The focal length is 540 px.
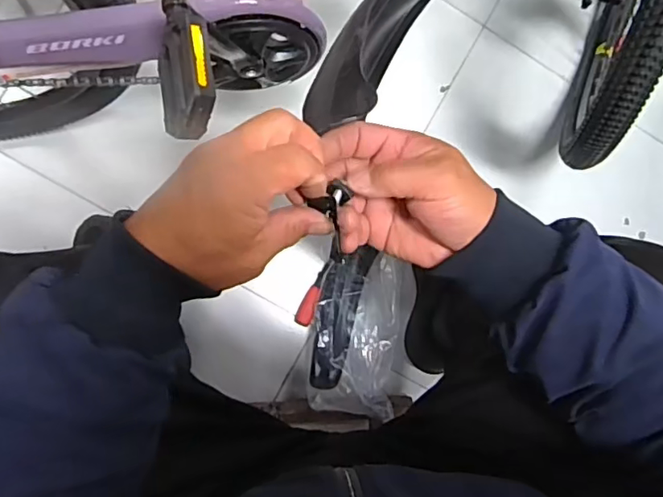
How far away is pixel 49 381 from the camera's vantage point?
30.7cm

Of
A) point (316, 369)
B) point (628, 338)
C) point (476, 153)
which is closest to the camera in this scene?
point (628, 338)

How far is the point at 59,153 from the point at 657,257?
0.834 meters

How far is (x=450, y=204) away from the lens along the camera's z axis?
0.348 m

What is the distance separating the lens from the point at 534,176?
0.938 metres

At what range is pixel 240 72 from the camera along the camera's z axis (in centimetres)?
61.7

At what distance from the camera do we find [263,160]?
299 mm

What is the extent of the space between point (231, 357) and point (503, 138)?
0.588 meters

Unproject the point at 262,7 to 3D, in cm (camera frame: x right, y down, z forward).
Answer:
(-7.4, -25.8, 58.2)

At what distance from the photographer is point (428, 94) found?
91.4cm

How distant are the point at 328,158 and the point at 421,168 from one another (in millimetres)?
66

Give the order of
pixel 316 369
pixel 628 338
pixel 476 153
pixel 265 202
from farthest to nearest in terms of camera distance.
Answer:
pixel 476 153 > pixel 316 369 > pixel 628 338 > pixel 265 202

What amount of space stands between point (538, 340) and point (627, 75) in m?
0.340

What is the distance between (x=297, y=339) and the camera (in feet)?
2.889

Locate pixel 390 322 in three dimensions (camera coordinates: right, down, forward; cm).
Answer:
(9.4, 11.8, 86.1)

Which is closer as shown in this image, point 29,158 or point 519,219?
point 519,219

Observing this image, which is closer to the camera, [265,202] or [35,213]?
[265,202]

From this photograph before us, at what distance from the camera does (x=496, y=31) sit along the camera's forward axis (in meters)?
0.936

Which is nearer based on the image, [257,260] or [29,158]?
[257,260]

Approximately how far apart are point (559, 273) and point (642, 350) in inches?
2.74

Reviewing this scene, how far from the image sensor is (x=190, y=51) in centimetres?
41.0

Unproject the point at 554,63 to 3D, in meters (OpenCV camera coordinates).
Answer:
(0.387, -0.322, 0.942)

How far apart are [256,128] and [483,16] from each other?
76.0 cm
